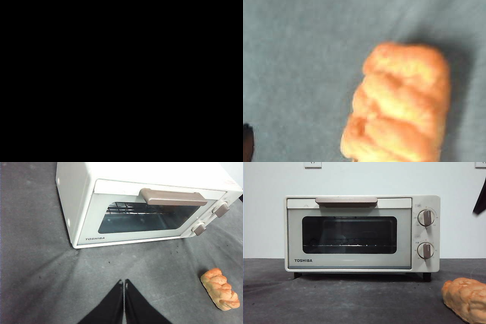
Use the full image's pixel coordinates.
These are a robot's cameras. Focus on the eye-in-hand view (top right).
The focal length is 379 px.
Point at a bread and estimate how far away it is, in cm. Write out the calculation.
Pixel: (395, 133)
Edges: (346, 124), (440, 147)
Size in pixels = √((440 − 346)² + (147 − 124)²) = 97 px
Actual size ≈ 5.6 cm
Distance from the camera = focal length × actual size / size in pixels = 379 × 5.6 / 97 = 21.9 cm
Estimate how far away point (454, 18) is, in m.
0.257
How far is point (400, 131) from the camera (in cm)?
20.6
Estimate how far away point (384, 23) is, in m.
0.276
